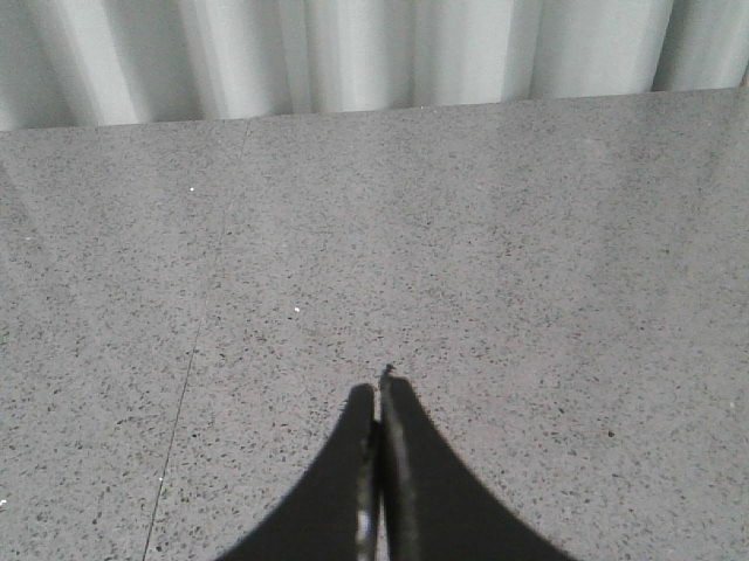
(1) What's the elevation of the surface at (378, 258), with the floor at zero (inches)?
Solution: 0.0 inches
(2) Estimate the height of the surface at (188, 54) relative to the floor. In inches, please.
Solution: 2.3 inches
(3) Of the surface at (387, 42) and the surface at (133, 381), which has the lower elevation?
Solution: the surface at (133, 381)
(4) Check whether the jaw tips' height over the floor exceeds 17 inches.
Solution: no
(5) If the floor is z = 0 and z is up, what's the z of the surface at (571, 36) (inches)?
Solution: 2.3 inches
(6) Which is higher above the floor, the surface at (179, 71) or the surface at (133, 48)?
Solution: the surface at (133, 48)
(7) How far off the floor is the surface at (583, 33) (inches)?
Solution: 2.4 inches
